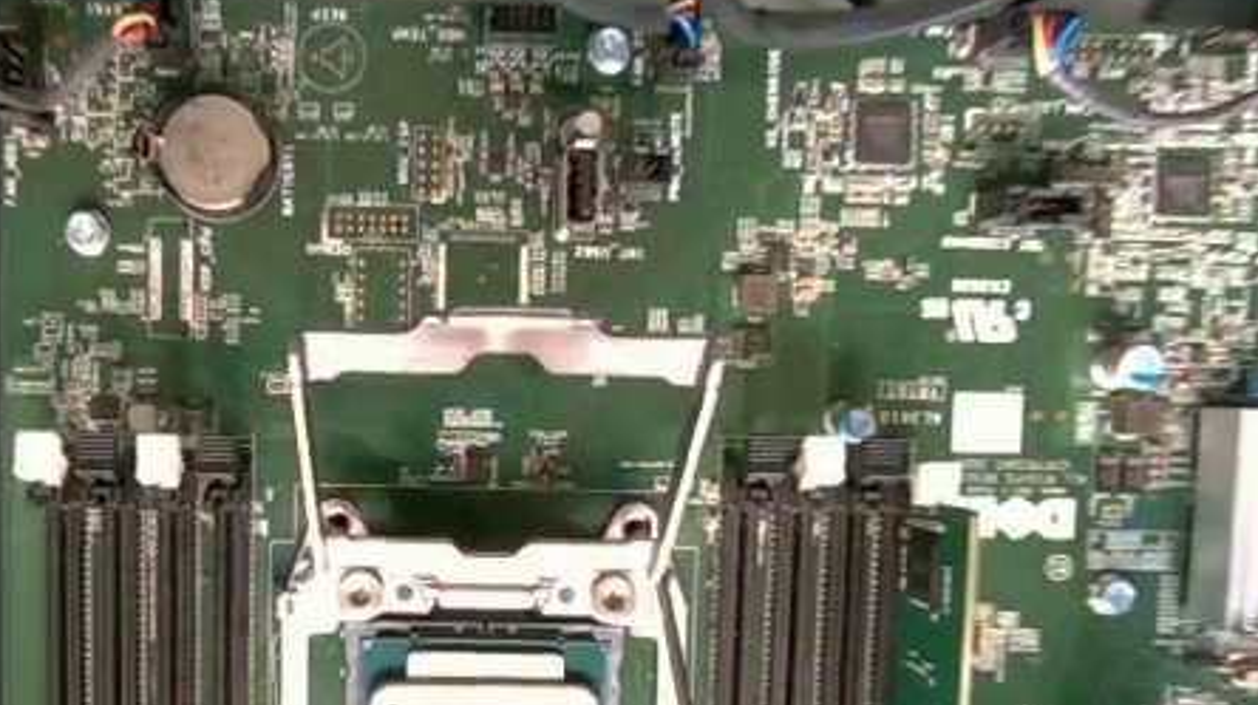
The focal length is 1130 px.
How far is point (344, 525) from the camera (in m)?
0.214
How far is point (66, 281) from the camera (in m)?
0.208
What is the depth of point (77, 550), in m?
0.207
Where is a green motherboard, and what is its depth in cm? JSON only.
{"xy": [888, 256], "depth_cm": 21.2}
